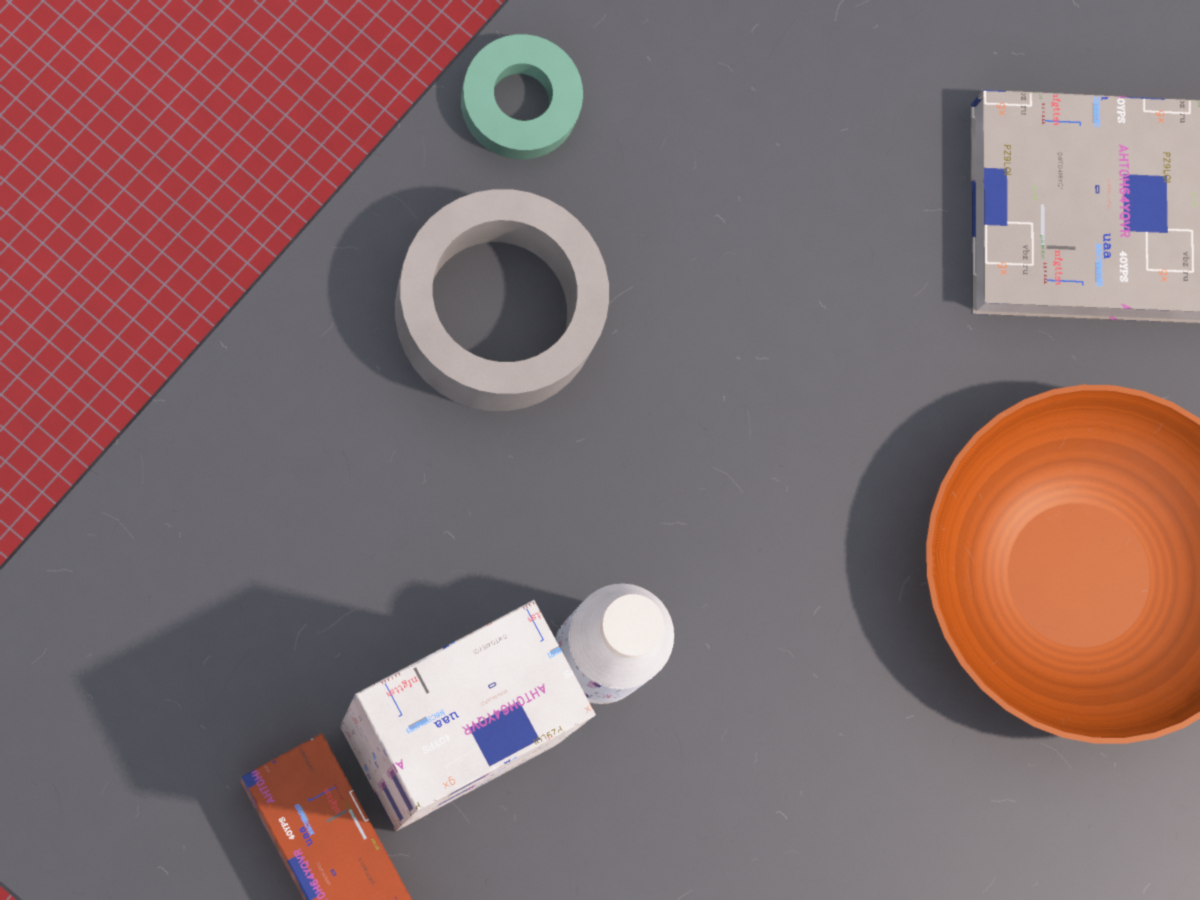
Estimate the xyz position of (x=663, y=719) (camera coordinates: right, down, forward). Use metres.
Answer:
(0.033, 0.142, 1.668)

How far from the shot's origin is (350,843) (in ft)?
5.240

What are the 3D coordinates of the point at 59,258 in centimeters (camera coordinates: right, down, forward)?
(-43.4, -15.4, 254.4)

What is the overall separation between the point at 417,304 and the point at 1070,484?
36.8 cm

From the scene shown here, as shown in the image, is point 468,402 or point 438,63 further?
point 438,63

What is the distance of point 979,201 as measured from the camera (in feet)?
5.675

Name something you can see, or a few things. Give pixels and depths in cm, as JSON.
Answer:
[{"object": "bottle", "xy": [616, 641], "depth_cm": 153.8}]

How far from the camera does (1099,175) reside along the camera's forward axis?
1.721 metres

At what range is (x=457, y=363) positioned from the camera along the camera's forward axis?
5.376 ft

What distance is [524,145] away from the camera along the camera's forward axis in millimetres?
1694

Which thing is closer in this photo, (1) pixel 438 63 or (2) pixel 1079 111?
(2) pixel 1079 111

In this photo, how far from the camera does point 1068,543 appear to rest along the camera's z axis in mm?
1707

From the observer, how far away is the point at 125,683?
1.637 metres

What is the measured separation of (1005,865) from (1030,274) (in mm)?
316

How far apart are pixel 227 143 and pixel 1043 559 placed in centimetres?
107.3

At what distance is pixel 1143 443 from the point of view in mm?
1701

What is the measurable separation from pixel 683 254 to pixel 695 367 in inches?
2.46

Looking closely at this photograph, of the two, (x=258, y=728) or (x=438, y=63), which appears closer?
(x=258, y=728)
